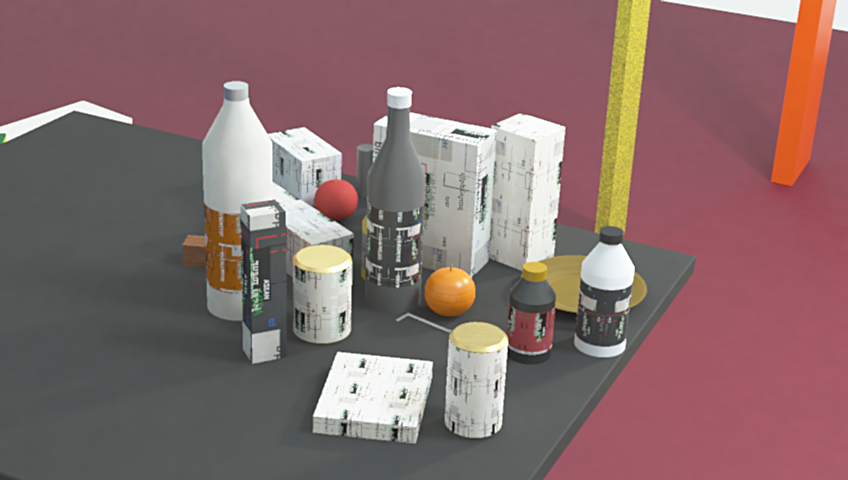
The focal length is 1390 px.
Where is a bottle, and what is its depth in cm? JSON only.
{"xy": [604, 296], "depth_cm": 175.0}
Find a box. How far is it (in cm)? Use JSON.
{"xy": [264, 280], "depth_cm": 169.6}
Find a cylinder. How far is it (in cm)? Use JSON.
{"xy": [363, 168], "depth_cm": 218.4}
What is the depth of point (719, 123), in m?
5.03
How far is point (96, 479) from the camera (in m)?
1.51
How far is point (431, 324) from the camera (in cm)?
184.3
